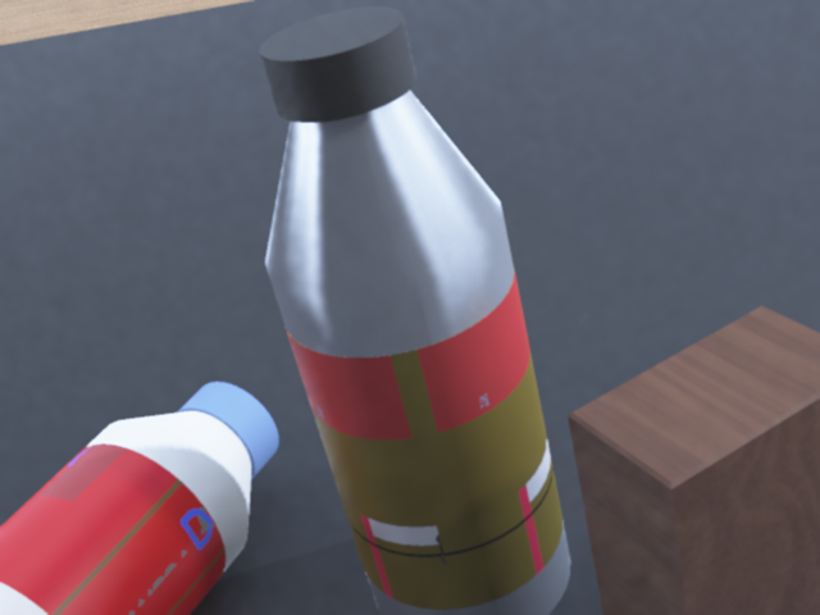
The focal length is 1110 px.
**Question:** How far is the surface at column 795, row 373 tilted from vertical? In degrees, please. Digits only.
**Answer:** 90

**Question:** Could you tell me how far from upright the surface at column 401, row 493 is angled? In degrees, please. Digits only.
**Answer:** 0

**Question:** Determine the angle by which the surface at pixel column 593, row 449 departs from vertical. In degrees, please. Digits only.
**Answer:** 0

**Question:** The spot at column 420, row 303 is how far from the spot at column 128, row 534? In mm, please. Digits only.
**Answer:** 104

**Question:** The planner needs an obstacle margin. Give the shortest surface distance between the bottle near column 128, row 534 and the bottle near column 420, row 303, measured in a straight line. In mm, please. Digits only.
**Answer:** 32

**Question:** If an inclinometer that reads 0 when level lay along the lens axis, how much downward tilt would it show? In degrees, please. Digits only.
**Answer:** 30

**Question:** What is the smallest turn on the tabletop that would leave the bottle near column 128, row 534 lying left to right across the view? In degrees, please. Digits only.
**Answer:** 62

